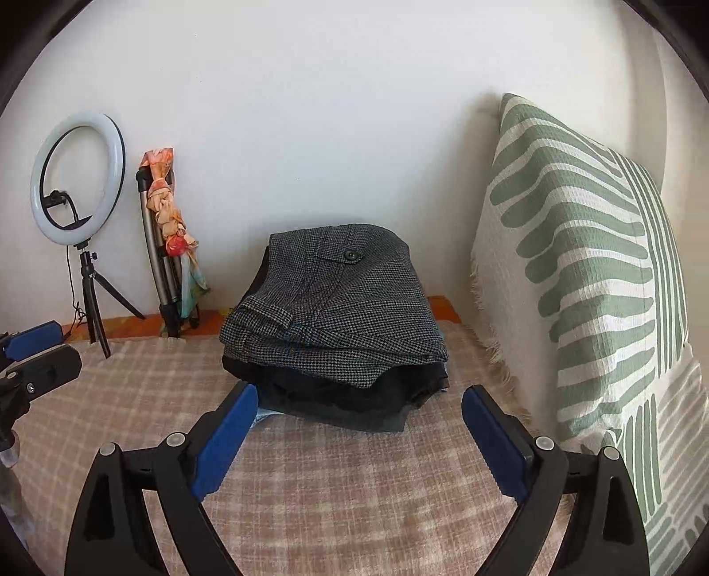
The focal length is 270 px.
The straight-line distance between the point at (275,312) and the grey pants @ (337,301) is 6.3 cm.
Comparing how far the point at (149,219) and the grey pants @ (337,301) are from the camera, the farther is the point at (149,219).
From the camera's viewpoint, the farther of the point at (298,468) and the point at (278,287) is the point at (278,287).
